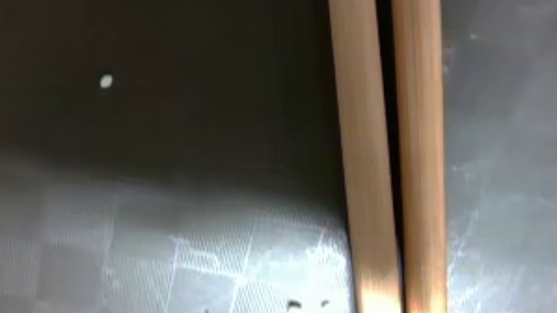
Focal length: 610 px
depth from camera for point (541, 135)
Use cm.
11.0 centimetres

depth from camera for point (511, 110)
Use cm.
10.8 centimetres

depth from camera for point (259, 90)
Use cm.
10.1 centimetres

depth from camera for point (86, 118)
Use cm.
10.0 centimetres

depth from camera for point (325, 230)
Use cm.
11.2 centimetres

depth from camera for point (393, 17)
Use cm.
10.0 centimetres

